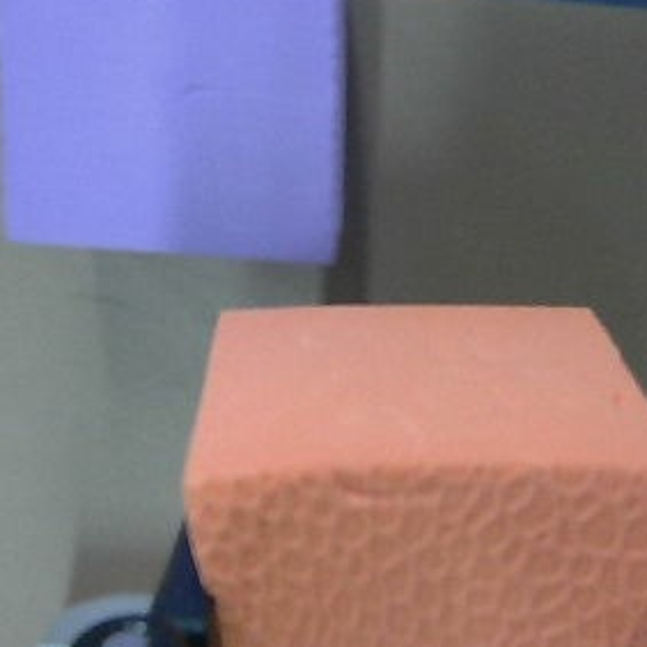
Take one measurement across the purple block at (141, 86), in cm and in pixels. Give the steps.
Real span ~ 6.6 cm
Opposite edges: (0, 80), (342, 96)
Span in pixels = sqrt((342 - 0)**2 + (96 - 80)**2) = 342 px
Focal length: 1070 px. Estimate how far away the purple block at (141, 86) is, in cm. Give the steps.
Depth = focal length * real span / span in pixels = 1070 * 6.6 / 342 = 20.6 cm
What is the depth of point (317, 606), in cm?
12.2
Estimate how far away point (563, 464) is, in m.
0.119
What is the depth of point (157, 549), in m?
0.257
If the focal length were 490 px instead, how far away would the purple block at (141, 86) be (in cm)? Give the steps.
Depth = focal length * real span / span in pixels = 490 * 6.6 / 342 = 9.5 cm
